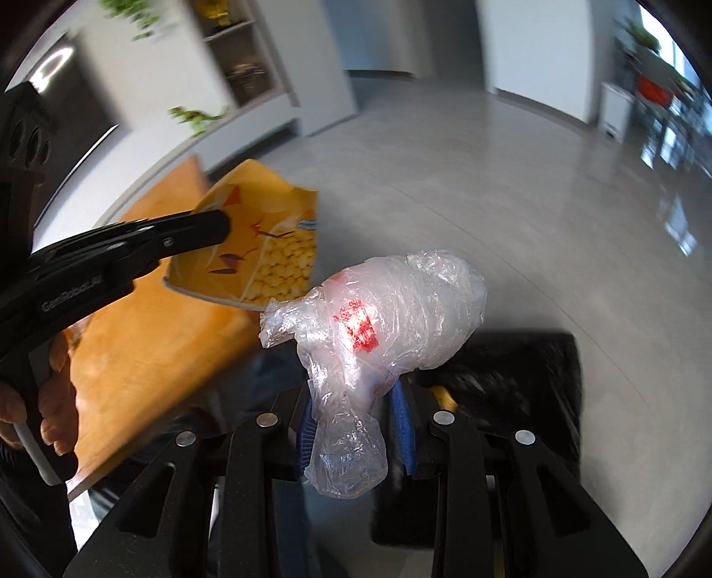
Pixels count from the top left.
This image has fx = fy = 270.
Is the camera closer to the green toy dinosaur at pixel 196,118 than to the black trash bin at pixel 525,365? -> No.
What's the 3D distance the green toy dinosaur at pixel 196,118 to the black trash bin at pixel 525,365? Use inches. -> 68.4 in.
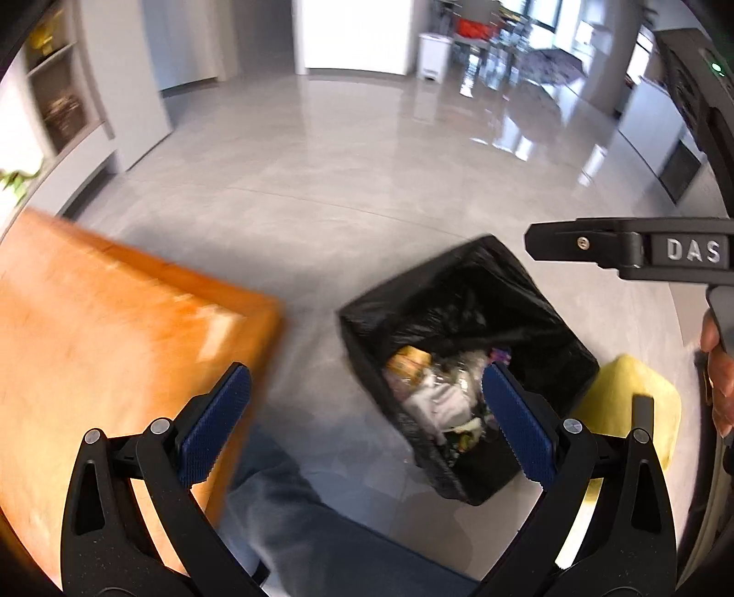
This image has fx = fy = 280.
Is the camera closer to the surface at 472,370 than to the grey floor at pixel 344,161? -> Yes.
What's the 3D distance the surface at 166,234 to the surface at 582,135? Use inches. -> 102.2 in.
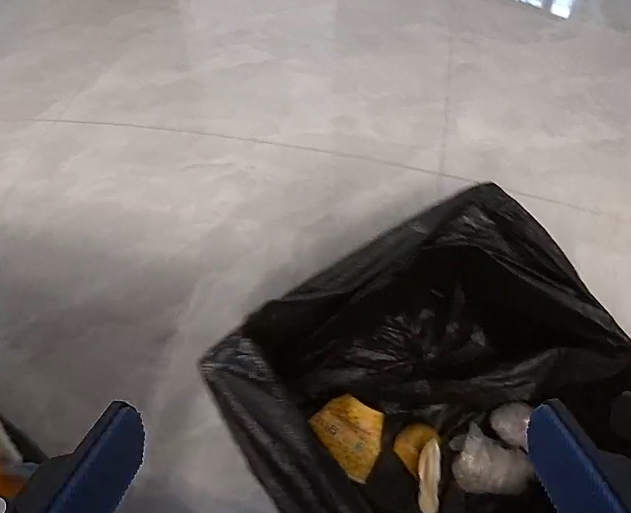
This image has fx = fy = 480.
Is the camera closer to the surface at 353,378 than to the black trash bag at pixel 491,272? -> No.
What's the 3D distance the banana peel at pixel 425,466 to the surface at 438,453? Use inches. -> 0.7 in.
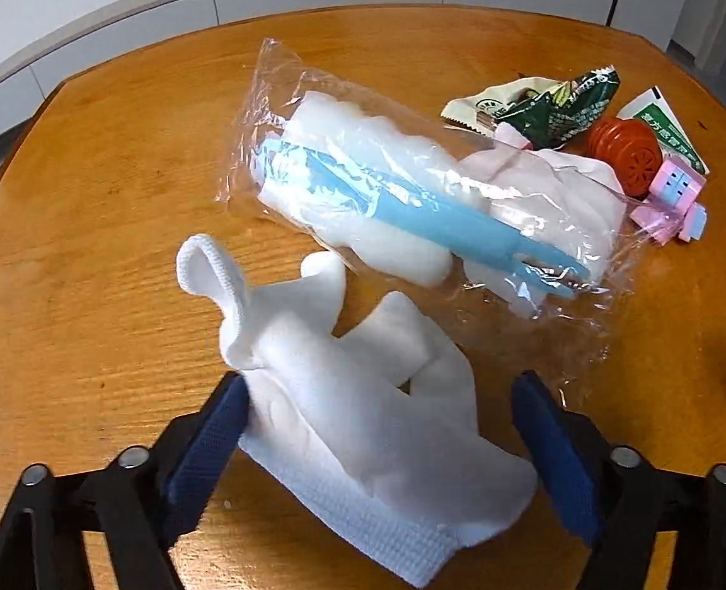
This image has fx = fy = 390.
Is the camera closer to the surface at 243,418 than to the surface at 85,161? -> Yes.
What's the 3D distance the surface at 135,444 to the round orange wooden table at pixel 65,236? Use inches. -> 5.2 in.
